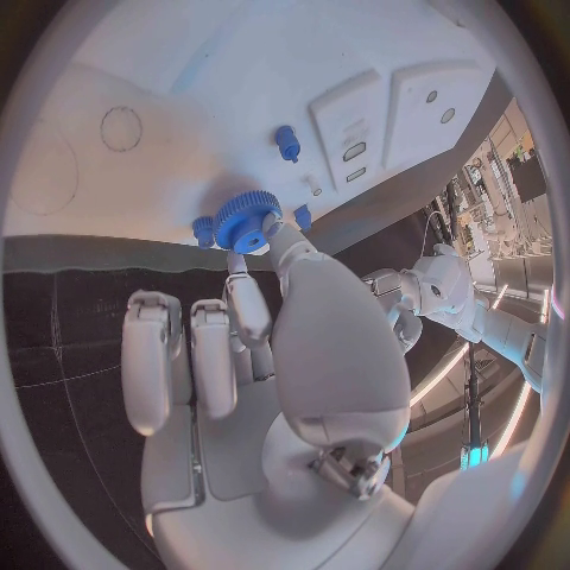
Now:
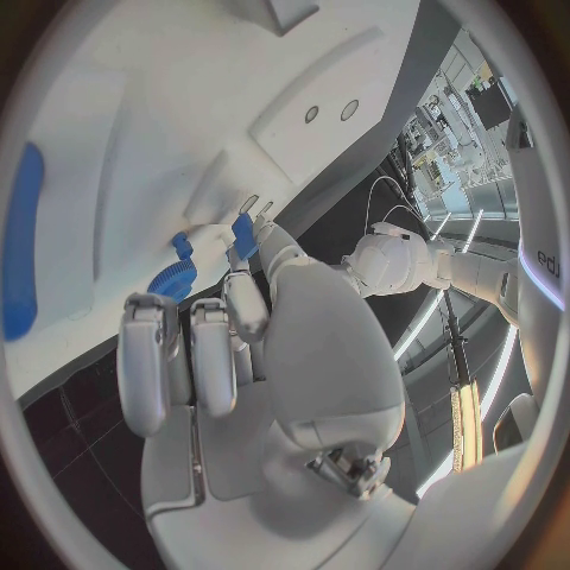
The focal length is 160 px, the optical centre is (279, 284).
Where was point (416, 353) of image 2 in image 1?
[416, 416]
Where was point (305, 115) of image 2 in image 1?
[427, 94]
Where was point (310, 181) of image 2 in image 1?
[389, 177]
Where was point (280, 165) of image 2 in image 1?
[393, 129]
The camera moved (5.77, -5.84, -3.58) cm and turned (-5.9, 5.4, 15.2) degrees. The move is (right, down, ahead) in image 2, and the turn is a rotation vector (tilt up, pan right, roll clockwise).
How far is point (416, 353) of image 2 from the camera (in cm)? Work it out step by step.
Match in image 1: (416, 416)
Lens distortion: too large to triangulate
Estimated depth ≈ 233.8 cm
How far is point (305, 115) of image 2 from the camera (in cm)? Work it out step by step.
Match in image 1: (427, 94)
Lens distortion: too large to triangulate
Estimated depth ≈ 8.7 cm
